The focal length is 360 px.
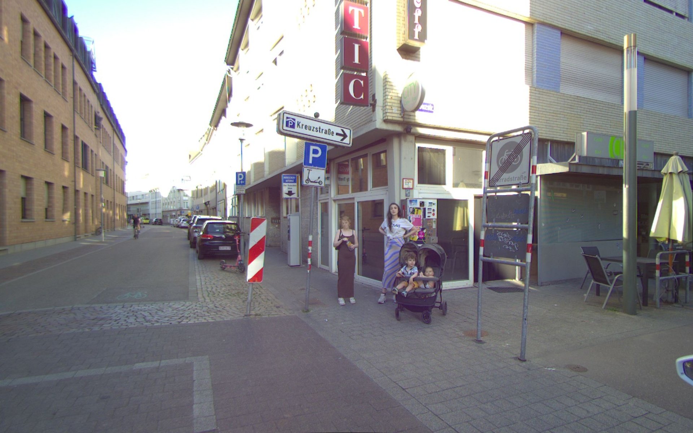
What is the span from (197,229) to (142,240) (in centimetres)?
798

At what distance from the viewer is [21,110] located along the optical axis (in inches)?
705

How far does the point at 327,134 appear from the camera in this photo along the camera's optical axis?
632 centimetres

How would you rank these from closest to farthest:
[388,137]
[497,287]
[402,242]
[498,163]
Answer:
[498,163] → [402,242] → [388,137] → [497,287]

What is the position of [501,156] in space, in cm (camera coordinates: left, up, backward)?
(-189, 74, -442)

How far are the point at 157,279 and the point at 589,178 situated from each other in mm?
10988

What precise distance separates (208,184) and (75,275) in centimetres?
4464

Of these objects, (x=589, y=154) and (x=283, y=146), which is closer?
(x=589, y=154)

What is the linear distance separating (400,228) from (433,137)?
2246mm

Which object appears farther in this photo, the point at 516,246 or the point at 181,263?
the point at 181,263

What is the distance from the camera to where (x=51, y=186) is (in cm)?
2084

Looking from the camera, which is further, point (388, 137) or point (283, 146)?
point (283, 146)

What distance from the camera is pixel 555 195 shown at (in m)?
8.38

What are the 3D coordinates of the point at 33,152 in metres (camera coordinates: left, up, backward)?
(16.31, 3.33, -18.35)

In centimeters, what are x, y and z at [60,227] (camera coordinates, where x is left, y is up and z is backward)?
(1802, -53, -2218)

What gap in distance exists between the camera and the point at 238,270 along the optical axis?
5.58 metres

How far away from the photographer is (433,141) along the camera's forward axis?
296 inches

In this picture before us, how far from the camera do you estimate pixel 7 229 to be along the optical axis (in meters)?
15.7

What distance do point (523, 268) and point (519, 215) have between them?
121 centimetres

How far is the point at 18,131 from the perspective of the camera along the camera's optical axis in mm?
16714

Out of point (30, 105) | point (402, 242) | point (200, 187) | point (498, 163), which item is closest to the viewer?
point (498, 163)

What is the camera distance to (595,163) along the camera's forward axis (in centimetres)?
776

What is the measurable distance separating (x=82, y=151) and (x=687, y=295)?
3630 cm
